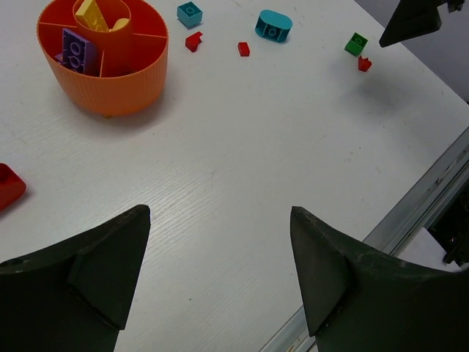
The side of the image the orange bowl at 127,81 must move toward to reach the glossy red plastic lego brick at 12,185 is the left.
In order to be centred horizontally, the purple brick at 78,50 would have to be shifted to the right.
